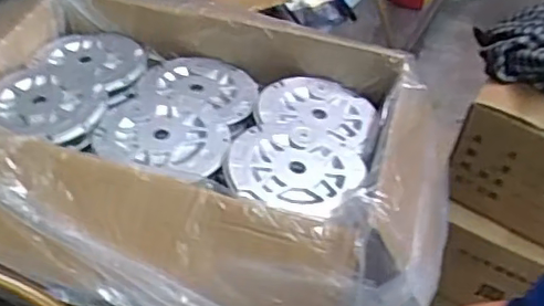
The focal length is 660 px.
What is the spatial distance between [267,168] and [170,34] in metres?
0.251

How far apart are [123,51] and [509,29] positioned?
66.7cm

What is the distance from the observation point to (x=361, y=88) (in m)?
0.751

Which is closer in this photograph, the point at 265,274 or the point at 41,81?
the point at 265,274

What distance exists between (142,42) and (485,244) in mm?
689

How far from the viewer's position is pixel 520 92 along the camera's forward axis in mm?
1007

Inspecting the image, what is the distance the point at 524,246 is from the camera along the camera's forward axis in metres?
1.121

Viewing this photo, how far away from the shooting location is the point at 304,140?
0.668 meters

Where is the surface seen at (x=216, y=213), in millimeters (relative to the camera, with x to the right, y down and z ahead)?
(-49, 52, 570)

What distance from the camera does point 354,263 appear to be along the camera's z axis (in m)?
0.542

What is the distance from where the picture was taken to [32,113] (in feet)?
2.208

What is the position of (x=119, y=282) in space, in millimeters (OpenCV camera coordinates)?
(-135, 114, 579)

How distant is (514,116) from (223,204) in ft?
1.938

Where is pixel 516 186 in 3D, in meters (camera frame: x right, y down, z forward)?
(0.377, 0.050, 1.057)

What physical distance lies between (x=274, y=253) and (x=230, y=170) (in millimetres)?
101

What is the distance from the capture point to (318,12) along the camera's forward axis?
1.088 metres

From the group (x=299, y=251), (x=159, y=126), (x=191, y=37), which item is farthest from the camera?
(x=191, y=37)

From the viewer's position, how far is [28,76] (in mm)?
712

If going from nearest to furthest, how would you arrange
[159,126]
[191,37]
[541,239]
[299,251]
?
[299,251]
[159,126]
[191,37]
[541,239]

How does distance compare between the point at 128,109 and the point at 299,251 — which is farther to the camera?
the point at 128,109

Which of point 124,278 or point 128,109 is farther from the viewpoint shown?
point 128,109

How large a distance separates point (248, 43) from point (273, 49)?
32 millimetres

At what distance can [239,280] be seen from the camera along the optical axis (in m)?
0.566
